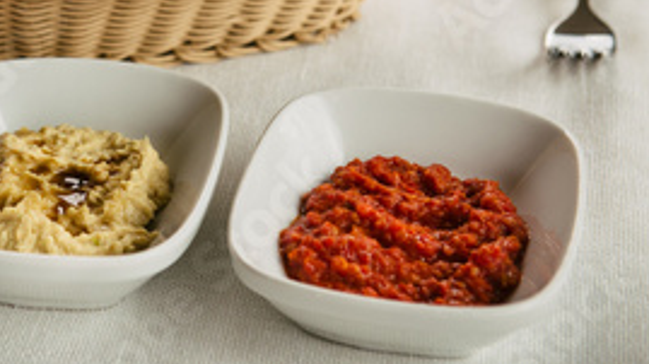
Question: In the real world, how wide is the white square bowl seen at [425, 143]?
1. 3 cm
2. 1 cm
3. 6 cm
4. 11 cm
Answer: 4

